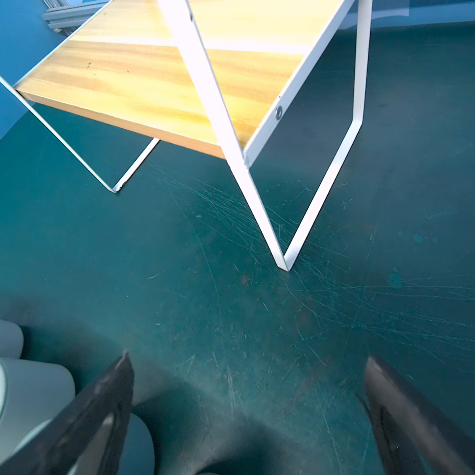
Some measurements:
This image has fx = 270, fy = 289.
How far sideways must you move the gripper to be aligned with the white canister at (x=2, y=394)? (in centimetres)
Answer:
18.5 cm left
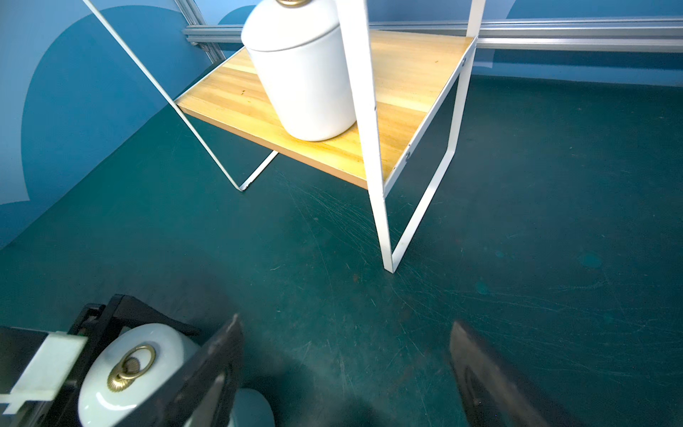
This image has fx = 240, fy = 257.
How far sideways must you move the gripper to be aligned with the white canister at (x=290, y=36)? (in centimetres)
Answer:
3.2 cm left
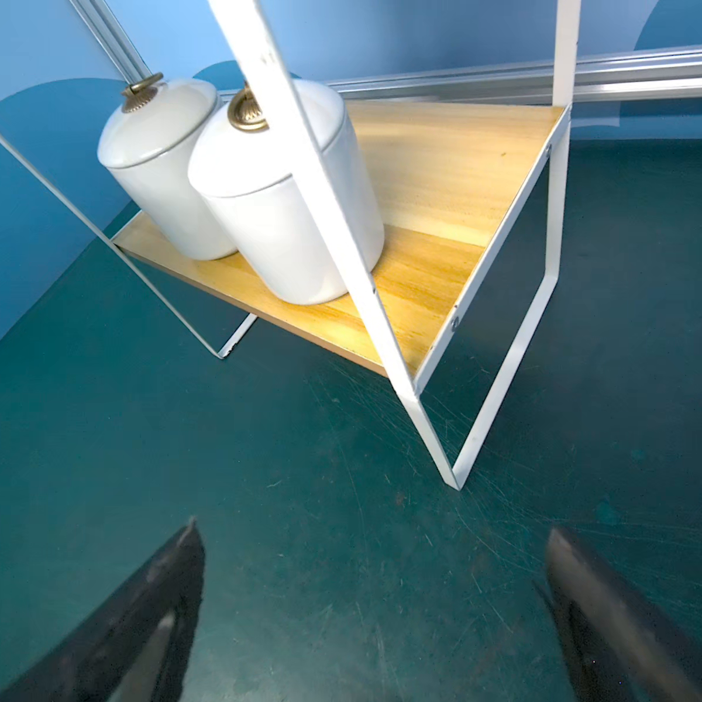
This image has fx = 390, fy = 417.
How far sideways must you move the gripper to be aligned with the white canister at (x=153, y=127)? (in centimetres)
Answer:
11.5 cm left
